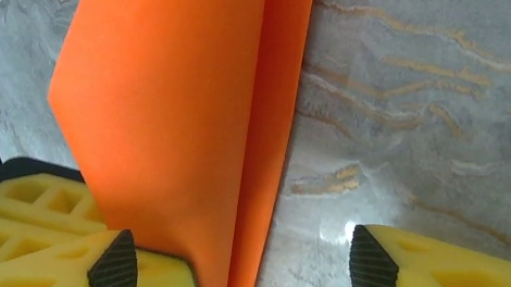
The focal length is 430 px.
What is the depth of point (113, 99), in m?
0.097
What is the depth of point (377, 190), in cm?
10.2
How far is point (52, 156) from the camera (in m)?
0.241
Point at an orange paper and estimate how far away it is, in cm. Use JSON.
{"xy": [175, 84], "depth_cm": 9.6}
